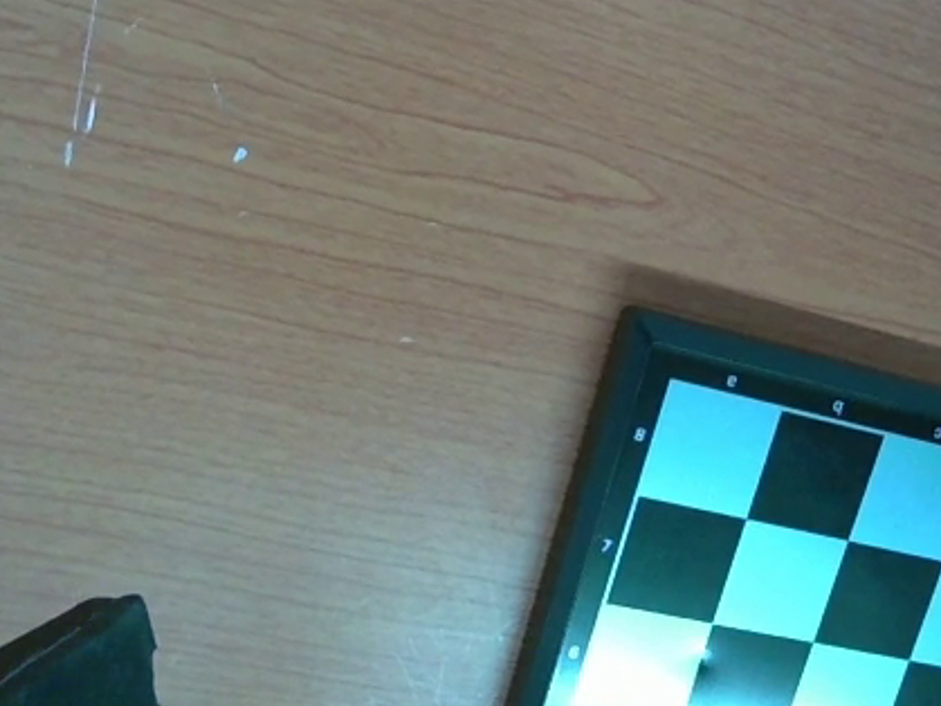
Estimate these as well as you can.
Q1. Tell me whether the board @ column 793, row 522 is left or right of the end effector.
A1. Right.

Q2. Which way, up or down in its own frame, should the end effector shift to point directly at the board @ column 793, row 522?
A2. Down.

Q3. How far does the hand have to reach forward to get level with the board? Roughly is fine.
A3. 5in.

